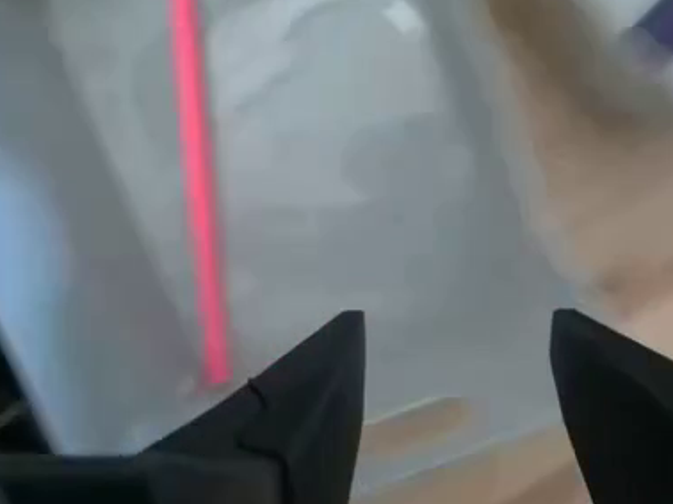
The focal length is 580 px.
Q: Up or down, and how much, to bring the fingers in line with the pink pencil in the wrist camera picture? Use centimetres.
A: Up 4.9 centimeters.
